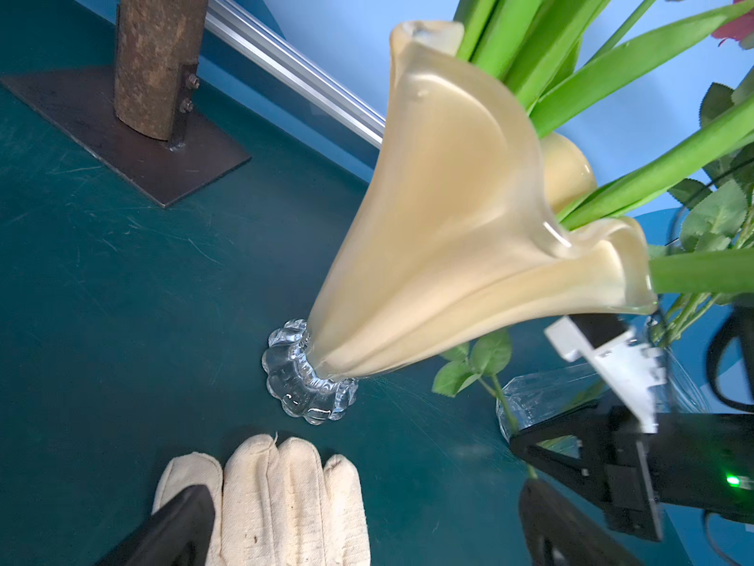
Looking at the dark metal plate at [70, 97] and the cream cloth glove, the one closer to the robot's fingers is the cream cloth glove.
Taken left-right from the claw, the green leaf at [645, 52] is located 12.6 cm to the right.
The fingertips would draw even with the green leaf at [645, 52] after a forward move of 11.4 cm.
On the wrist cam picture, the green leaf at [645, 52] is away from where the fingers aim, vertically, by 11.8 cm up.
